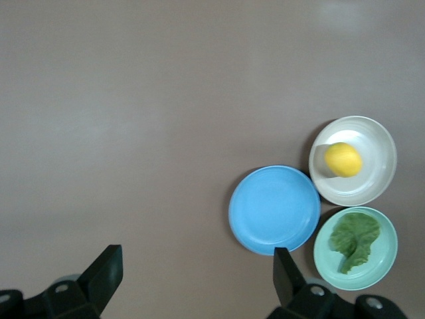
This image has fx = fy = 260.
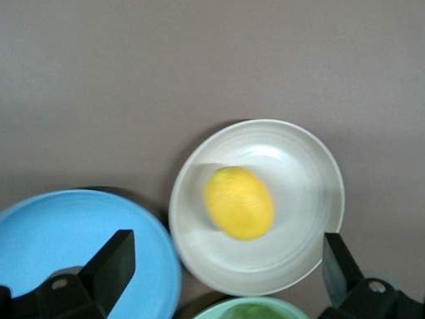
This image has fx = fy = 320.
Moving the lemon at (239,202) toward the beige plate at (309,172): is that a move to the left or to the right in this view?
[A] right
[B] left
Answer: A
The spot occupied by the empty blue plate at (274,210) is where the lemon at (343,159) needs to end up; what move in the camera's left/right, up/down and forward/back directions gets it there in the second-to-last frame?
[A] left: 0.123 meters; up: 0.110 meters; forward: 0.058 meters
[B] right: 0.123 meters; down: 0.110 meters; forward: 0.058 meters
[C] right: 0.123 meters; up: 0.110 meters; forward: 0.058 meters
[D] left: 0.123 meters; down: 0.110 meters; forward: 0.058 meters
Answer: D
